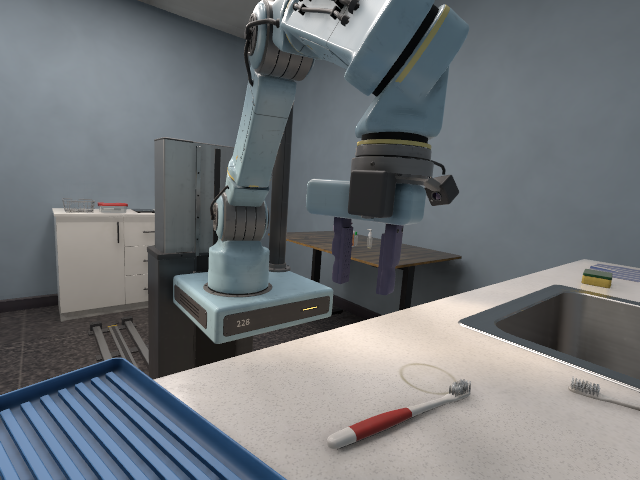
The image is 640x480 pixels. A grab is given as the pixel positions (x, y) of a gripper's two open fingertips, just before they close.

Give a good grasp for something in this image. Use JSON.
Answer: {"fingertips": [[397, 406], [420, 425]]}

